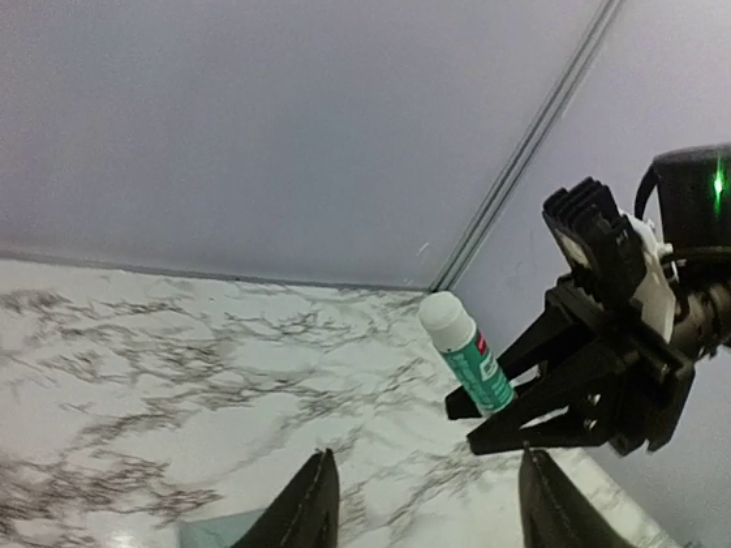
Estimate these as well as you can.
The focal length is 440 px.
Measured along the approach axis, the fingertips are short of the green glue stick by 2.9 inches.
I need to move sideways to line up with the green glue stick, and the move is 0.4 inches to the right.
